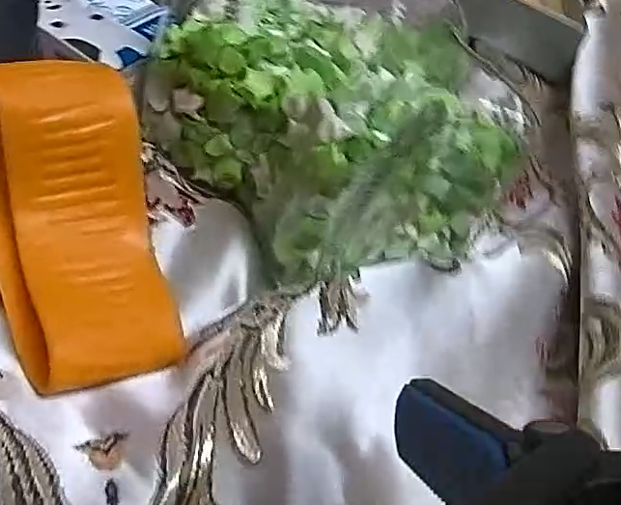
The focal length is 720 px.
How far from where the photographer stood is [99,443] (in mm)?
166

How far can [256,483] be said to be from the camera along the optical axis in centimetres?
17.6

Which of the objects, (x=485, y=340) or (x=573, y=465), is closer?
(x=573, y=465)

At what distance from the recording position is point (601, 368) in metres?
0.217

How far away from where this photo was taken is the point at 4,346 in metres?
0.180

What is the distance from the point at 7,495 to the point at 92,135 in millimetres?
101

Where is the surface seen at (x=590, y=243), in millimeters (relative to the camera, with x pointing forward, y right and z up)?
(262, 109, 2)

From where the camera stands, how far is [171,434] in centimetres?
17.1

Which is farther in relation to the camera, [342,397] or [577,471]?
[342,397]

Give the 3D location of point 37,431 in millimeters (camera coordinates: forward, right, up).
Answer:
(164, -66, -45)

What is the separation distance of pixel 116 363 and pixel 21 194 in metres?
0.055

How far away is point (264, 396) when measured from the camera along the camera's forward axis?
0.193m

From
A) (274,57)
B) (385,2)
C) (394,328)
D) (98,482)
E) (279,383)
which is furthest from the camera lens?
(385,2)

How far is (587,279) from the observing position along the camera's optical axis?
25.1cm

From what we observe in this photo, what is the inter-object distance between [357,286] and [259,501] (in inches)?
3.16

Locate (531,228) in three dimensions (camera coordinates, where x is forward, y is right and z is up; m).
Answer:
(0.273, 0.087, 0.009)

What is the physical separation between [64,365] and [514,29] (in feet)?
1.041

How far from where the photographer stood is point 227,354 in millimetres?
194

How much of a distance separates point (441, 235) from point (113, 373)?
0.407 feet

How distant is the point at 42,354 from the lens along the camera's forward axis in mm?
178

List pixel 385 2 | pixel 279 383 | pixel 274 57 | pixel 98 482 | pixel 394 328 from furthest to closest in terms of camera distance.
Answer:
pixel 385 2 → pixel 274 57 → pixel 394 328 → pixel 279 383 → pixel 98 482

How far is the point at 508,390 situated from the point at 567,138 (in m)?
0.179

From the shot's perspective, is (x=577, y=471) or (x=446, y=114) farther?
(x=446, y=114)
